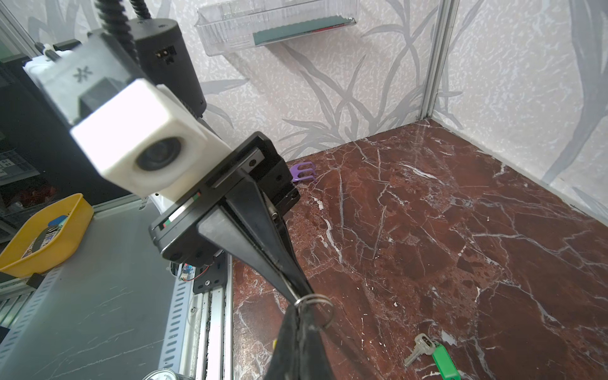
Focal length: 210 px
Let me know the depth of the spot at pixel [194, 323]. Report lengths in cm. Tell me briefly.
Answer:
I'd say 41.0cm.
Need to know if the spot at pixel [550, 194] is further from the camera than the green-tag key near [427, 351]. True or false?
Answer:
True
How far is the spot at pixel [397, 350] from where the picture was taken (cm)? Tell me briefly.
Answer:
The spot at pixel [397, 350] sits about 32.6cm away.
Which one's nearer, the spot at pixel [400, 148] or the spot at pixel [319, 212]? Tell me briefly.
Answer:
Looks like the spot at pixel [319, 212].
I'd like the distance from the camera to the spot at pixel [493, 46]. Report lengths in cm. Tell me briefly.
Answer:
Depth: 52.9cm.
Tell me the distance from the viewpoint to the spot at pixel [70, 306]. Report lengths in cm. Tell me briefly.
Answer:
It's 48.8cm away.
